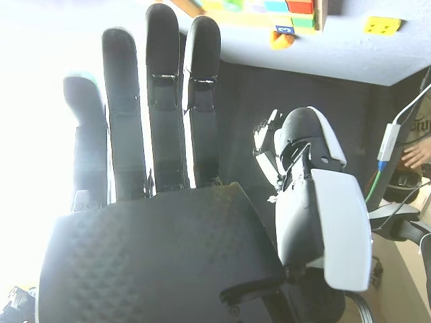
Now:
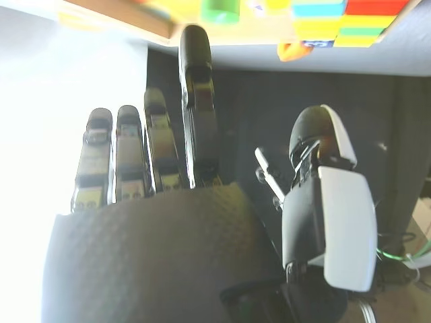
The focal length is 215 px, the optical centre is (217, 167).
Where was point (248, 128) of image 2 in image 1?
[246, 112]
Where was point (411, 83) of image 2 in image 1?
[383, 95]
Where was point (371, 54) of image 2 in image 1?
[336, 55]
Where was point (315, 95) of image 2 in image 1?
[303, 93]
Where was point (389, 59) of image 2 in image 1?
[351, 62]
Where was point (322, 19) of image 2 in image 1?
[281, 12]
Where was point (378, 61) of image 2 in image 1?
[345, 63]
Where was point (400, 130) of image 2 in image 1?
[372, 133]
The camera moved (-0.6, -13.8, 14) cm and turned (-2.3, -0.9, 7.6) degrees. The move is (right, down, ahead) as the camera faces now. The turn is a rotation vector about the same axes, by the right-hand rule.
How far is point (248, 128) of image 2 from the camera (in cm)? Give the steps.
Match in image 1: (246, 112)
Lens distortion: small
Corrected for the turn = (246, 112) rotated by (2.3, 0.9, -7.6) degrees = (242, 99)
Shift in y = 99 - 128 = -29 px
Pixels from centre = 99 - 167 = -68 px
Depth = (focal length * move down - pixels from centre * move ahead) / shift = (215 * (-13.8) - (-68) * 14) / (-29) = (-2967 - (-952)) / (-29) = -2015 / (-29) = 69.5 cm
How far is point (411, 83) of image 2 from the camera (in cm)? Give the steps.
Match in image 1: (383, 95)
Lens distortion: too large to triangulate
Depth by eye ≈ 68.9 cm
